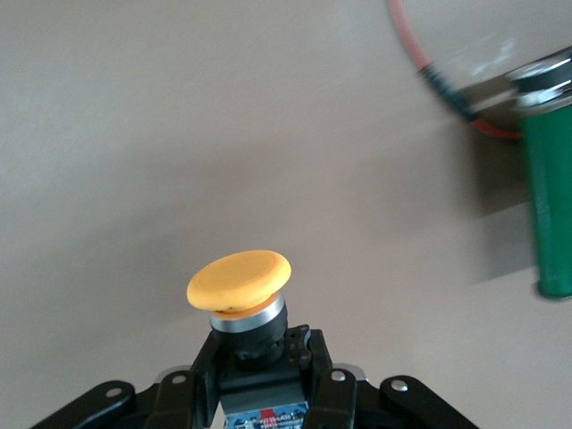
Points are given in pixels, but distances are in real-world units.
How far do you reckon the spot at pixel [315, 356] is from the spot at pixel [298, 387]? 1.3 cm.
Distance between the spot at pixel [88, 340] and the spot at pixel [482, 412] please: 45.4 cm.
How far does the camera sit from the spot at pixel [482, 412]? 41.4 cm.
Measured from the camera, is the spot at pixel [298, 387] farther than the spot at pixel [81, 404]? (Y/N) Y.
